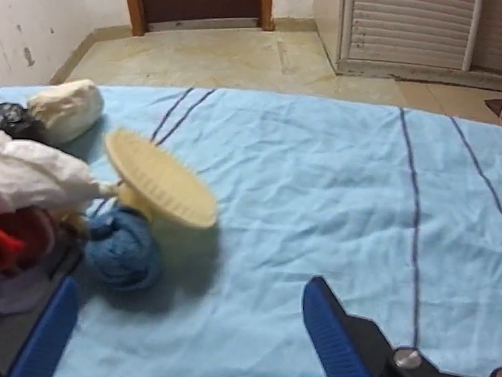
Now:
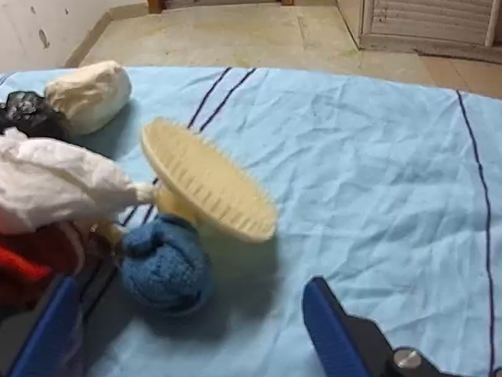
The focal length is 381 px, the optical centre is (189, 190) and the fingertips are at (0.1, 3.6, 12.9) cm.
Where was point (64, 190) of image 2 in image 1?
[40, 181]
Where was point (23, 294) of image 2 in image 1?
[2, 261]
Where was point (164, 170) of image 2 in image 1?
[125, 173]
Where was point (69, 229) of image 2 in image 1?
[43, 215]
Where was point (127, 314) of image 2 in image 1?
[89, 289]
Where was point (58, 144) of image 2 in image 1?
[38, 145]
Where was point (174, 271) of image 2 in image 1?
[126, 249]
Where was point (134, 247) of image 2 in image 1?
[95, 230]
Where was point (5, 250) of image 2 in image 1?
out of view
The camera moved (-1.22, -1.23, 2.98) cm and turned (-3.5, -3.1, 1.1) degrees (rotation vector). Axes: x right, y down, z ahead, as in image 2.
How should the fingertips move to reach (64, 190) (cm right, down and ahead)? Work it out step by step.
Match in image 1: (40, 181)
Lens distortion: small
Without the rotation = (40, 181) rotated by (3.5, 3.1, -1.1) degrees = (63, 161)
Shift in y = 161 - 190 = -29 px
Pixels from centre = 161 - 190 = -29 px
Depth = (focal length * move down - pixels from centre * move ahead) / shift = (381 * (-1.23) - (-29) * 2.98) / (-29) = (-468.63 - (-86.42)) / (-29) = -382.21 / (-29) = 13.2 cm
Right of the camera ~ -4.5 cm
Down from the camera ~ 0.0 cm
From the fingertips = (right, down, depth) - fingertips = (-4.5, 0.0, 13.2) - (0.1, 3.6, 12.9) = (-4.6, -3.6, 0.3) cm
Between the fingers? no
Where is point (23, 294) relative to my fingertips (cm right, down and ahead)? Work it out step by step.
Match in image 1: (2, 261)
Lens distortion: noticeable, but triangulation still works here
Without the rotation = (2, 261) rotated by (3.5, 3.1, -1.1) degrees = (30, 239)
Shift in y = 239 - 294 = -55 px
Pixels from centre = 239 - 190 = 49 px
Depth = (focal length * move down - pixels from centre * move ahead) / shift = (381 * (-1.23) - 49 * 2.98) / (-55) = (-468.63 - 146.02) / (-55) = -614.65 / (-55) = 11.2 cm
Right of the camera ~ -5.4 cm
Down from the camera ~ 3.4 cm
From the fingertips = (right, down, depth) - fingertips = (-5.4, 3.4, 11.2) - (0.1, 3.6, 12.9) = (-5.5, -0.2, -1.7) cm
Between the fingers? no
